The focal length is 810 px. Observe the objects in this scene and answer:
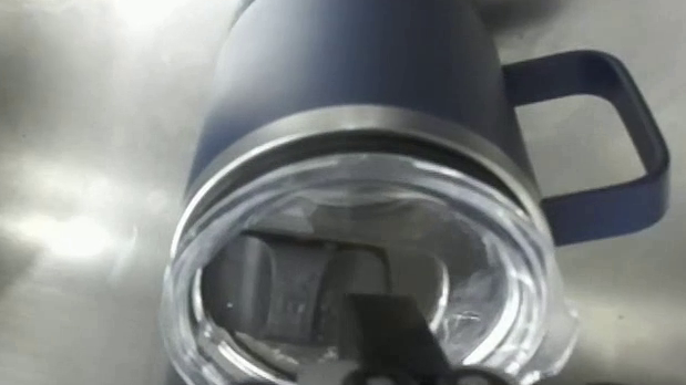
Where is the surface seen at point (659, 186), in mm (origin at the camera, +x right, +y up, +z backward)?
(73, 1, -201)

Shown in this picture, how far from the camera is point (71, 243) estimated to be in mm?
295

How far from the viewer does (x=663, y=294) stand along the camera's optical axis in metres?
0.330

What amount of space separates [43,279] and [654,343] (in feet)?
0.799

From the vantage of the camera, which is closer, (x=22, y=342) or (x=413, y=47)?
(x=413, y=47)

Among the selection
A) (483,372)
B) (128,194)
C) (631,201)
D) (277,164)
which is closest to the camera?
(483,372)

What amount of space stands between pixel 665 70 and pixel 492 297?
4.83 inches

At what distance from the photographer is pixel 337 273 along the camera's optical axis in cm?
18.3

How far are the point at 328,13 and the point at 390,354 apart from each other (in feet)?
0.355

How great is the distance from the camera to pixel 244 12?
0.249m

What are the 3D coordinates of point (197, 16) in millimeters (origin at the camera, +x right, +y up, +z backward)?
(-46, 56, -258)

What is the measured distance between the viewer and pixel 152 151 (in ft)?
0.946

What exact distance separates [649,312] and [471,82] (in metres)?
0.174

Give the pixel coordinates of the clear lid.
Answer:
(406,262)

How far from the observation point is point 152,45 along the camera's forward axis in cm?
26.4

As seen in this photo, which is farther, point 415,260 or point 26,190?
point 26,190

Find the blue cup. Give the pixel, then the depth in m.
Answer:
[355,39], 0.206 m

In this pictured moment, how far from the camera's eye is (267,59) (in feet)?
0.688

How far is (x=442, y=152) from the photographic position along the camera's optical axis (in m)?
0.175
